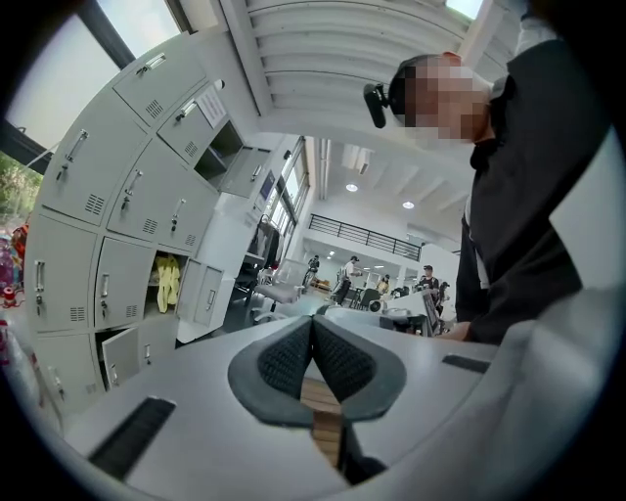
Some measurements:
Question: Which sits further from the lens, the spot at pixel [346, 205] or the spot at pixel [235, 300]?
Answer: The spot at pixel [346, 205] is farther.

Question: is the spot at pixel [260, 286] behind the spot at pixel [326, 228] depth-wise
Answer: no

Question: Along the viewing direction, how far away is the spot at pixel [359, 127], in metres?
Answer: It's 1.36 m away.

Question: Check: the spot at pixel [332, 167] nearer than 3 m to camera?
Answer: no

